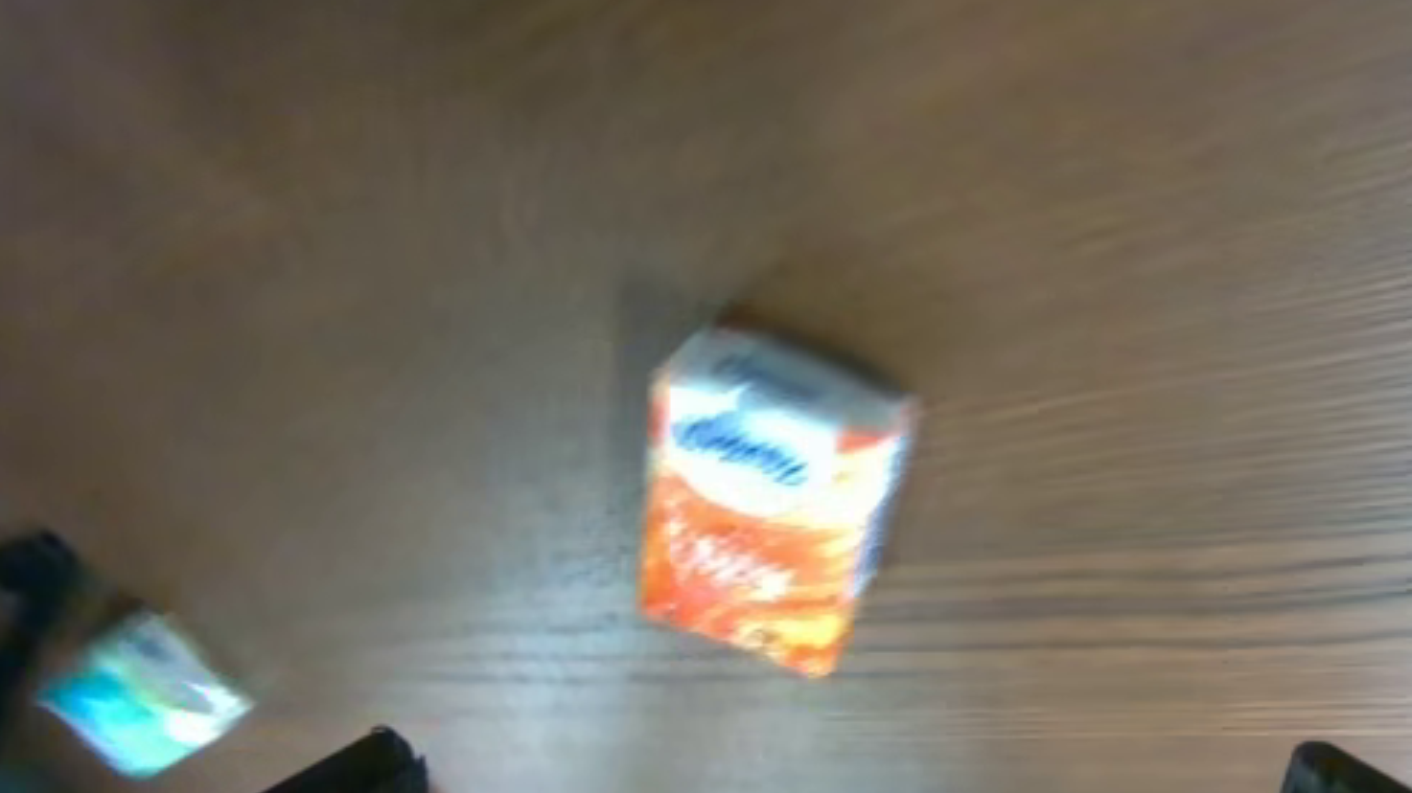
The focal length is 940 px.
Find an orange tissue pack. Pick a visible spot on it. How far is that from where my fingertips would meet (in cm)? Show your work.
Where the fingertips would meet: at (843, 787), depth: about 9.5 cm
Orange tissue pack: at (780, 432), depth: about 20.0 cm
Ahead = object depth - fingertip depth = 20.0 - 9.5 = 10.5 cm
Right of the fingertips: about -1.4 cm
Down from the fingertips: about -3.8 cm
Straight-line distance = sqrt(ahead^2 + right^2 + down^2) = sqrt(10.5^2 + (-1.4)^2 + (-3.8)^2) = 11.3 cm
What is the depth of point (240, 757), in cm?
43.6
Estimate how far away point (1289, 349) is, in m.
0.180
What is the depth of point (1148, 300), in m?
0.185
